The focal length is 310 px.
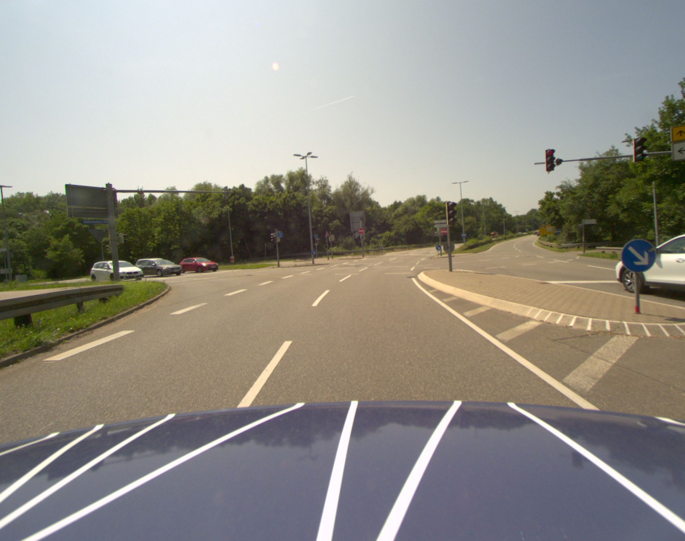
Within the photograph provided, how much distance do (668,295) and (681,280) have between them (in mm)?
1628

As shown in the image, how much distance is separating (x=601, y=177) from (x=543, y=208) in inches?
765

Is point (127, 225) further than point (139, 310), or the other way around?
point (127, 225)

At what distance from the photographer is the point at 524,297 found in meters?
7.86

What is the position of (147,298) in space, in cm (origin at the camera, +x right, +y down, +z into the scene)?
(-611, 86, 994)

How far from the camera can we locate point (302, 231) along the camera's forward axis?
5284 cm

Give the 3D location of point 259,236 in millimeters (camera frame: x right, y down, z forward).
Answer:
(-13286, -5607, 49620)

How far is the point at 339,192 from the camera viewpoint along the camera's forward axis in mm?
66359

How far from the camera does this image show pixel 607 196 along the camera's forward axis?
3015 cm

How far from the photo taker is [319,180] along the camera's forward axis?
67121mm

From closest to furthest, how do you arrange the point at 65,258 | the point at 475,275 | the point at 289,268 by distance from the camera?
the point at 475,275 → the point at 289,268 → the point at 65,258

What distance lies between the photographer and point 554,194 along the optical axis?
48603 mm

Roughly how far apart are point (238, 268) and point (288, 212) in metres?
22.7

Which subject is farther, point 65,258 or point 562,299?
point 65,258

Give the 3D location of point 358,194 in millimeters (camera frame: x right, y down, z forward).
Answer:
(4045, -18946, 74854)

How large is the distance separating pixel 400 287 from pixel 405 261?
15959 millimetres

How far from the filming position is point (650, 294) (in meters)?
8.25

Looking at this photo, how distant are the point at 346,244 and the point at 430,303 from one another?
165ft

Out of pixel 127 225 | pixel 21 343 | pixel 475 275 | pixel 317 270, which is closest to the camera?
pixel 21 343

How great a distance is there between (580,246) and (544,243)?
18870mm

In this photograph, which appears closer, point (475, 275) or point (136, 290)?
point (136, 290)

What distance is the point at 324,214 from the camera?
59260mm

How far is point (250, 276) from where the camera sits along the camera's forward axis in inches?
780
